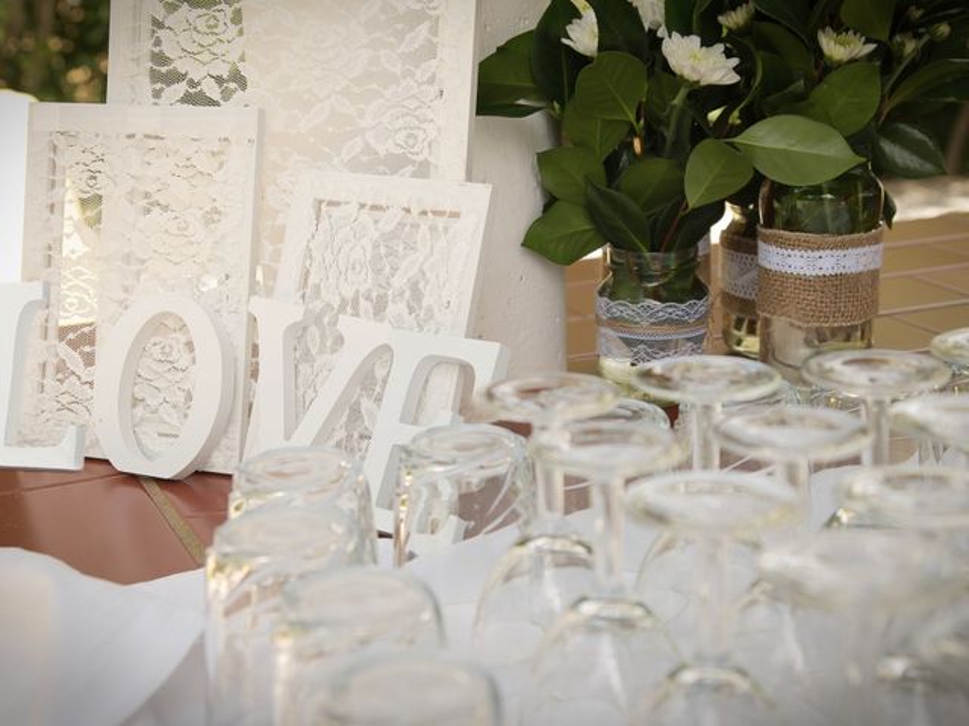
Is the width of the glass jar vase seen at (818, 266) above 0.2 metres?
Nope.
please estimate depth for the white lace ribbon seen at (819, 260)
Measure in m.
1.8 metres.
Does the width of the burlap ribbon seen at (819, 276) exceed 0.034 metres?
Yep.
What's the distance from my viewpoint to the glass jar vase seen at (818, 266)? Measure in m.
Approximately 1.8 metres.
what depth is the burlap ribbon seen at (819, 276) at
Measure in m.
About 1.8 metres from the camera.
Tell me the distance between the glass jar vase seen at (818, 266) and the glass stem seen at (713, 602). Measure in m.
Somewhere around 0.7 metres.
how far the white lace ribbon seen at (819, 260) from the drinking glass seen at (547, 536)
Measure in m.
My estimate is 0.7 metres.
